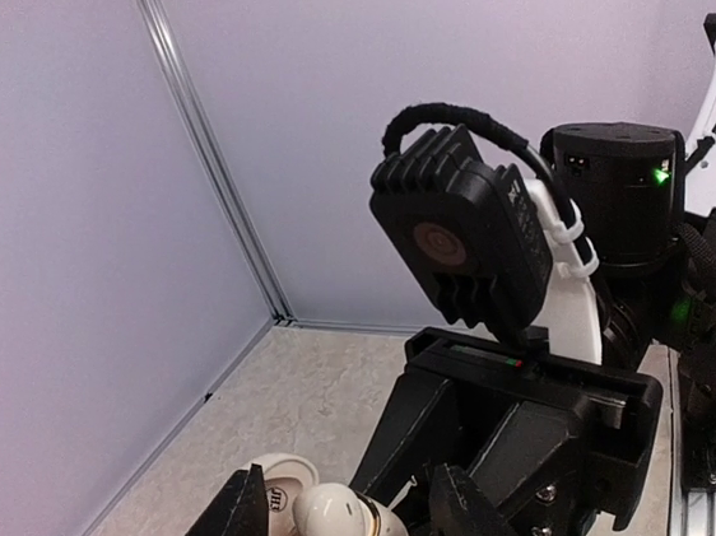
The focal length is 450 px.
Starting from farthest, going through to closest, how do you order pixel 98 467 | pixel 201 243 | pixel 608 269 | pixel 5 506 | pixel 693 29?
pixel 201 243, pixel 98 467, pixel 5 506, pixel 693 29, pixel 608 269

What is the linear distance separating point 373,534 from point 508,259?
0.072 metres

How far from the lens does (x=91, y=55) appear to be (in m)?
0.579

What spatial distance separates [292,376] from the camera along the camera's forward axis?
28.79 inches

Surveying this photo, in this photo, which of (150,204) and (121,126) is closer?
(121,126)

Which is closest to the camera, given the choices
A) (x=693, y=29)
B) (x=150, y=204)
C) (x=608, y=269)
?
(x=608, y=269)

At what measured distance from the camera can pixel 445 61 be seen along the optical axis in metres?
0.535

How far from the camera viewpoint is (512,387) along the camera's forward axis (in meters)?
0.130

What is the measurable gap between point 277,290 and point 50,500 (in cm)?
60.3

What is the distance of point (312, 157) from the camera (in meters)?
0.713

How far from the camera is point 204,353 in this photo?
78.6 centimetres

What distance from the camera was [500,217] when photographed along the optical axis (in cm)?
9.8

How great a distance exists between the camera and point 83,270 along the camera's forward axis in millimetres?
587

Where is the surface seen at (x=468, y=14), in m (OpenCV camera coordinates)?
(0.139, -0.313, 0.486)

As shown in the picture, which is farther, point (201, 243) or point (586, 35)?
point (201, 243)

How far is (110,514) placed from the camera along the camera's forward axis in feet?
1.763

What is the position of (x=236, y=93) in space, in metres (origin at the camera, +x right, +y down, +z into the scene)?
(-0.204, -0.295, 0.703)

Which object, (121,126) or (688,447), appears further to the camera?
(121,126)

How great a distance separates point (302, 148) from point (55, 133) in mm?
395

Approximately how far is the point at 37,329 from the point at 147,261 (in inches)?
8.67

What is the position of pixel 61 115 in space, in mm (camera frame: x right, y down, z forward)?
(-442, -230, 546)

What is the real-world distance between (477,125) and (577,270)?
5.1cm

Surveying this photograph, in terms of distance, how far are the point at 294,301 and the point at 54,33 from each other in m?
0.686
